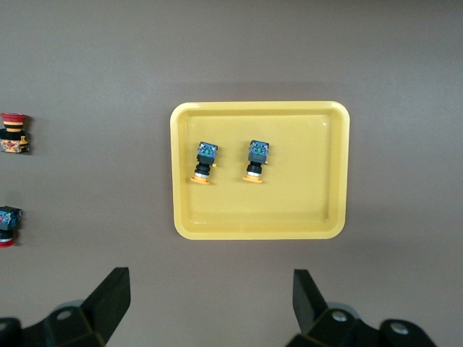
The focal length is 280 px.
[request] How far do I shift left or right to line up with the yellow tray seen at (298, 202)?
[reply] right by 0.146 metres
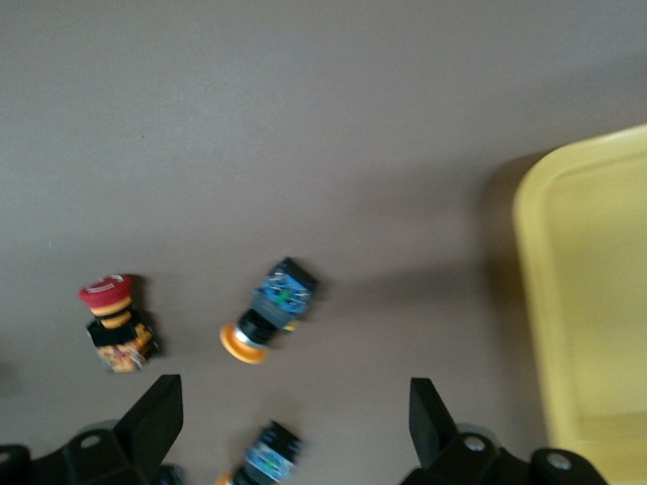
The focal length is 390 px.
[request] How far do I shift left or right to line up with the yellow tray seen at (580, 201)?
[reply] right by 0.186 metres
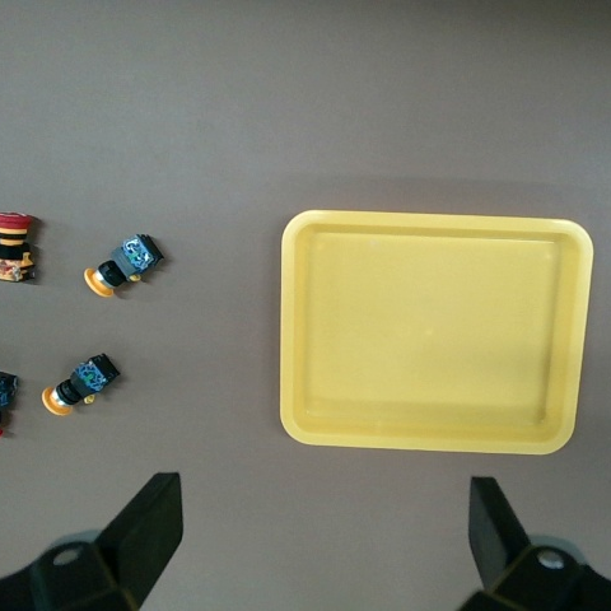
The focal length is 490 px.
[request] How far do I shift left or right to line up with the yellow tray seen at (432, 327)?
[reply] right by 0.094 metres
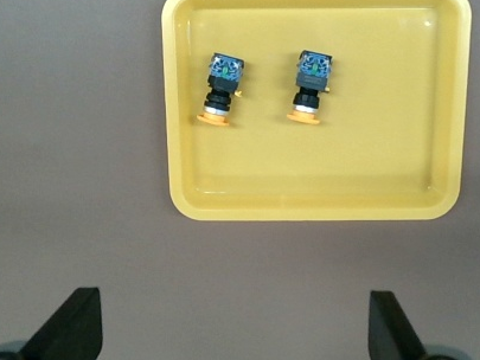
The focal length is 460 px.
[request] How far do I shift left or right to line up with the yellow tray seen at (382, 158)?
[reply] right by 0.147 metres
